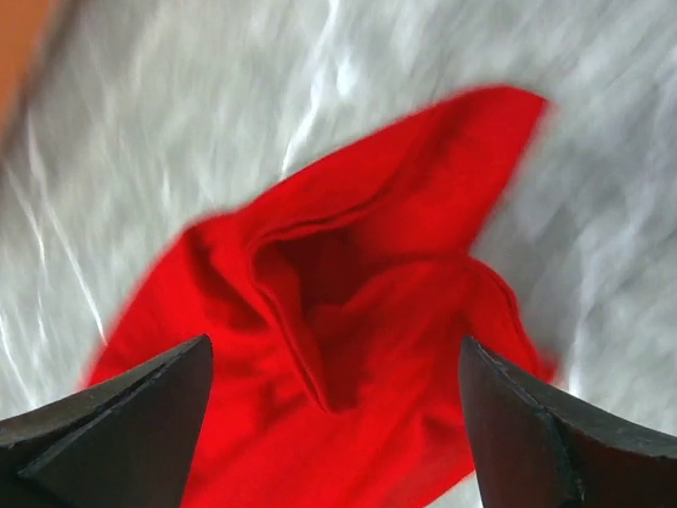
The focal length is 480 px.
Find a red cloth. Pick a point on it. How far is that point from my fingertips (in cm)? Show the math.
Where the fingertips would meet: at (332, 348), depth: about 14.9 cm
Red cloth: at (336, 292), depth: about 23.9 cm
Forward = object depth - fingertip depth = 23.9 - 14.9 = 9.0 cm
Right of the fingertips: about -0.2 cm
Down from the fingertips: about -1.7 cm
Straight-line distance = sqrt(forward^2 + right^2 + down^2) = sqrt(9.0^2 + (-0.2)^2 + (-1.7)^2) = 9.2 cm
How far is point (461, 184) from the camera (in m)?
0.21
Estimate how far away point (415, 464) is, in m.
0.24
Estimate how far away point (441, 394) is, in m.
0.23
